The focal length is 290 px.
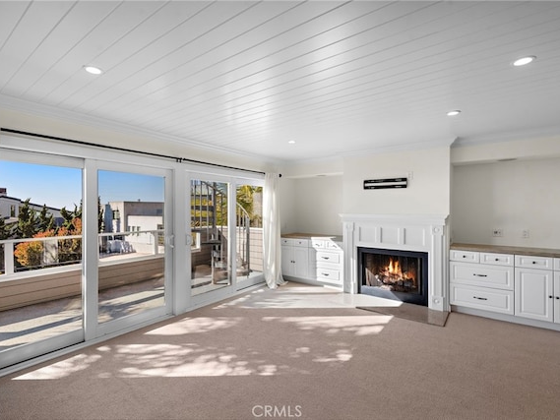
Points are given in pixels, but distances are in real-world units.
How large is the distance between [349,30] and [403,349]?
2924mm

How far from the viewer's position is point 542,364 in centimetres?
273

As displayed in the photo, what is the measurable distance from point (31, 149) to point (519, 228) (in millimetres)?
5979

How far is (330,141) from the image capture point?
165 inches

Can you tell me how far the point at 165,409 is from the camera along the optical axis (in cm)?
205

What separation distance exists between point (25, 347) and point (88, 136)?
6.97 feet

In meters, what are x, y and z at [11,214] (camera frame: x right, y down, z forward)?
(-2.60, 0.05, 2.73)

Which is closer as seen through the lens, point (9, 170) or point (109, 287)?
point (9, 170)

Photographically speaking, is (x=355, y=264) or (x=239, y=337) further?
(x=355, y=264)

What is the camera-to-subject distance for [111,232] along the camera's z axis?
331 cm

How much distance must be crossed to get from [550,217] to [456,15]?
392cm

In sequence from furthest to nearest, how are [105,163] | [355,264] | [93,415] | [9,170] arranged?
[355,264], [105,163], [9,170], [93,415]

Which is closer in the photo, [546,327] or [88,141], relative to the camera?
[88,141]

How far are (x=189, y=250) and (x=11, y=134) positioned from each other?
7.50 feet

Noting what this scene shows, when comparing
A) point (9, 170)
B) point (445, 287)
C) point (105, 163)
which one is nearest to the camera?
point (9, 170)

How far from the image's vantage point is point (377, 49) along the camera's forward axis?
1.76 meters

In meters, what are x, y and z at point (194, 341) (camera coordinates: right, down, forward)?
(-0.93, 1.43, 3.11)

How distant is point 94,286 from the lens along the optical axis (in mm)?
3069

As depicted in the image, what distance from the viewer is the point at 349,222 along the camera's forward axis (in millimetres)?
4955

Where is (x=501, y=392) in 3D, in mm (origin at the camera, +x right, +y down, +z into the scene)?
(1720, 1424, 2295)

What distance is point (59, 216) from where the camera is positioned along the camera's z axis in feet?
9.91

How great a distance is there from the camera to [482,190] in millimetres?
4466

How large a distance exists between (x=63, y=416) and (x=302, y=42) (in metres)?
2.92
